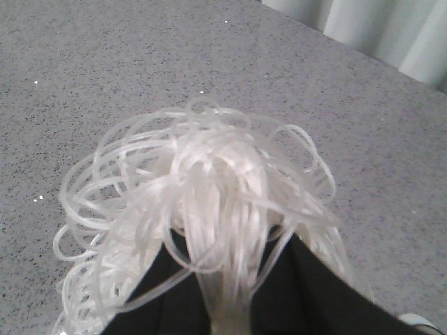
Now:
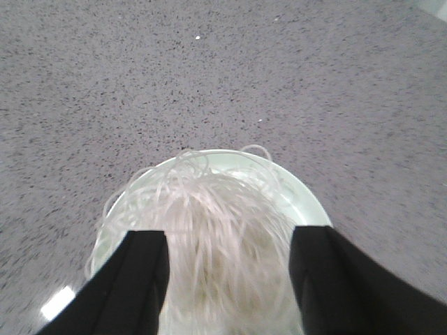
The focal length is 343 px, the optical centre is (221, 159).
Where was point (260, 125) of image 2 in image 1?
hidden
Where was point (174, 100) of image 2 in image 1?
hidden
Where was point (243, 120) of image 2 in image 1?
hidden
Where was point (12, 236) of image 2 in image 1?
[50, 260]
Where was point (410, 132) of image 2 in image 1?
[380, 168]
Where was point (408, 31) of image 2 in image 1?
[378, 83]
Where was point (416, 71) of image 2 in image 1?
[385, 117]
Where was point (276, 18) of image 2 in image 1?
[267, 75]
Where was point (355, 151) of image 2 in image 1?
[334, 184]
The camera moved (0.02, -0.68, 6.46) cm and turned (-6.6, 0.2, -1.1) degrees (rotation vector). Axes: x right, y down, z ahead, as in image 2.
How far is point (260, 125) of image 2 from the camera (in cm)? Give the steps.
Match in image 1: hidden, so can't triangulate
Depth ≈ 33.6 cm
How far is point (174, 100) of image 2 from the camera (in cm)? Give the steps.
Match in image 1: hidden, so can't triangulate
Depth ≈ 34.8 cm
